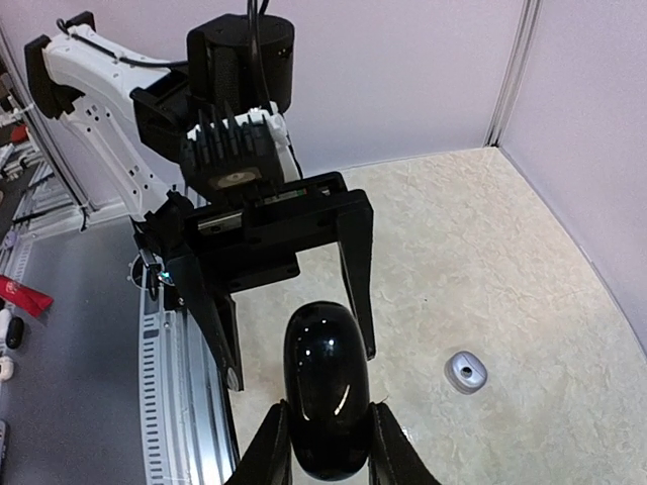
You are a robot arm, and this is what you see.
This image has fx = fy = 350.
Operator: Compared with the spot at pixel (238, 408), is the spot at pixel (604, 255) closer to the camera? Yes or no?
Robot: no
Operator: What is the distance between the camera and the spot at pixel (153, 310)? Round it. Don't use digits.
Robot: fifty-two centimetres
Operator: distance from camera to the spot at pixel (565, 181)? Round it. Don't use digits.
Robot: sixty-one centimetres
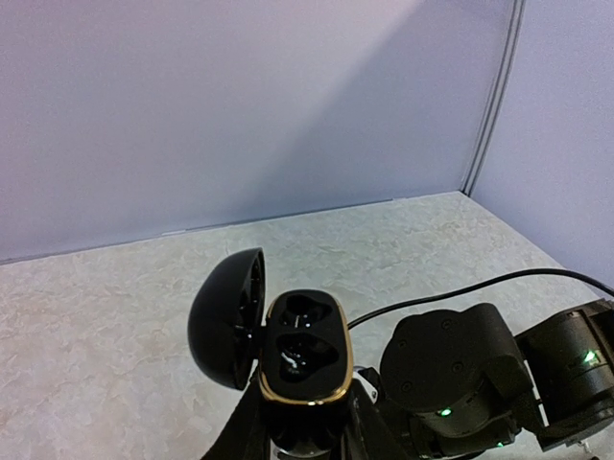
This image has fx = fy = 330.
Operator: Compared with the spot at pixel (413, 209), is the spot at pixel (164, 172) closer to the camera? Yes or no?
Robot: yes
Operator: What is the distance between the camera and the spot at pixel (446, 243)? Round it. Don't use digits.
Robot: sixty-two centimetres
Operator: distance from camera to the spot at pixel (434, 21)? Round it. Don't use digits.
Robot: fifty-five centimetres
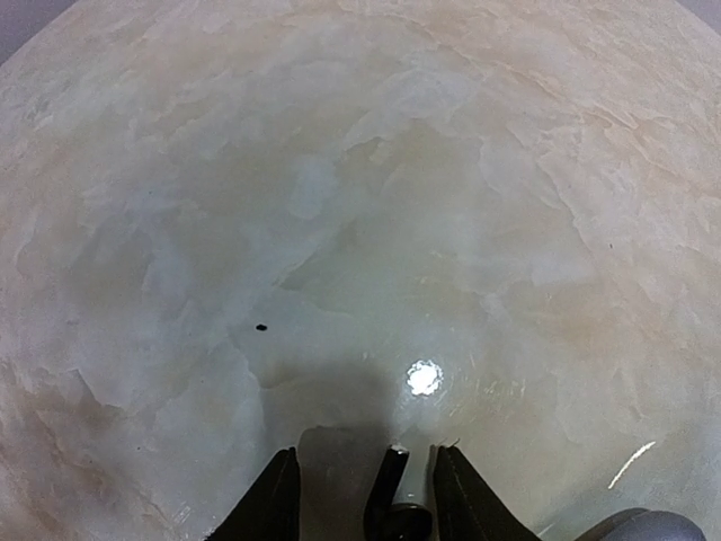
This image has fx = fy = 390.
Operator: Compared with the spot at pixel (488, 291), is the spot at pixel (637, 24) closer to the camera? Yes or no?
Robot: no
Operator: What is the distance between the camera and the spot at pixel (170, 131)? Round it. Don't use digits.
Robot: fourteen centimetres
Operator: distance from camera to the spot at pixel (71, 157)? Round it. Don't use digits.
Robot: fourteen centimetres
